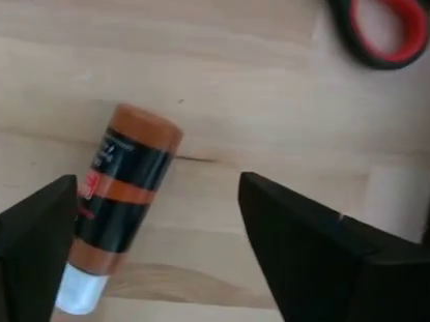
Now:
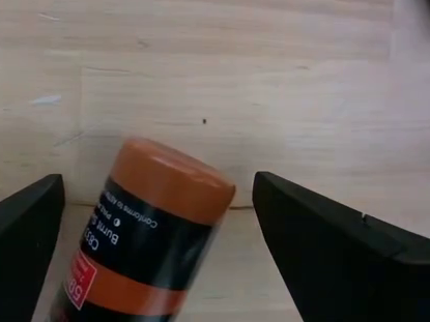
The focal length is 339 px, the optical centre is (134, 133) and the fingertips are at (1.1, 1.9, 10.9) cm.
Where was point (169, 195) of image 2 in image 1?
[142, 135]
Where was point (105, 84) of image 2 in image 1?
[117, 71]
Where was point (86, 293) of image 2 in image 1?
[93, 190]
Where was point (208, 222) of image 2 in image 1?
[165, 150]
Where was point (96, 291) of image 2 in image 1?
[100, 188]
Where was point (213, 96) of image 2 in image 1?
[187, 85]
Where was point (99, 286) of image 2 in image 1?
[102, 186]
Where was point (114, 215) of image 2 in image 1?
[110, 145]
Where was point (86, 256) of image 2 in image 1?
[93, 169]
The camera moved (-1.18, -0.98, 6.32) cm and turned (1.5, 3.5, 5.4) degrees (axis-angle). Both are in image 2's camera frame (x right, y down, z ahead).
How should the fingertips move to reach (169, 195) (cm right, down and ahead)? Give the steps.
In image 1: (142, 135)
Lens distortion: small
Corrected for the turn = (142, 135) rotated by (-1.5, -3.5, -5.4) degrees = (122, 144)
Shift in y = 144 - 195 = -51 px
Pixels from centre = 144 - 133 = 11 px
Depth = (focal length × move down - pixels from centre × move ahead) / shift = (339 × (-0.98) - 11 × 6.32) / (-51) = (-332.22 - 69.52) / (-51) = -401.74 / (-51) = 7.9 cm
Right of the camera = (x - centre x) × depth / focal length = (169 - 134) × 7.9 / 339 = 0.8 cm
Down from the camera = (y - centre y) × depth / focal length = (195 - 133) × 7.9 / 339 = 1.4 cm
Offset = (right, down, depth) - fingertips = (0.8, 1.4, 7.9) - (1.1, 1.9, 10.9) = (-0.3, -0.5, -3.0) cm
Would closing now pinch that exact spot? maybe
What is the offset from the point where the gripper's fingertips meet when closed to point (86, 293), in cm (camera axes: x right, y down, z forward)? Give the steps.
In image 1: (93, 190)
Lens distortion: small
Corrected for the turn = (93, 190) rotated by (-1.5, -3.5, -5.4) degrees = (78, 204)
Shift in y = 204 - 293 = -89 px
Pixels from centre = 204 - 133 = 71 px
Depth = (focal length × move down - pixels from centre × move ahead) / shift = (339 × (-0.98) - 71 × 6.32) / (-89) = (-332.22 - 448.72) / (-89) = -780.94 / (-89) = 8.8 cm
Right of the camera = (x - centre x) × depth / focal length = (86 - 134) × 8.8 / 339 = -1.2 cm
Down from the camera = (y - centre y) × depth / focal length = (293 - 133) × 8.8 / 339 = 4.2 cm
Offset = (right, down, depth) - fingertips = (-1.2, 4.2, 8.8) - (1.1, 1.9, 10.9) = (-2.3, 2.3, -2.1) cm
Would closing now pinch that exact spot? maybe
